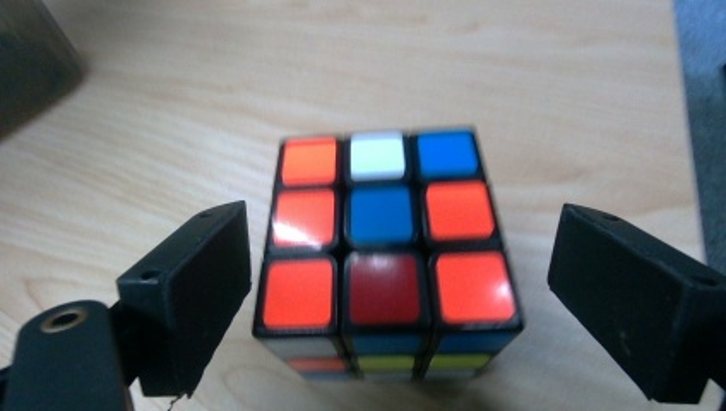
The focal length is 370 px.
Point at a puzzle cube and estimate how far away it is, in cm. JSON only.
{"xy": [387, 232], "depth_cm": 8.7}
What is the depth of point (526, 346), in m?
0.125
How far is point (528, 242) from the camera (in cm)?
14.6
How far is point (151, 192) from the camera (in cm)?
17.4
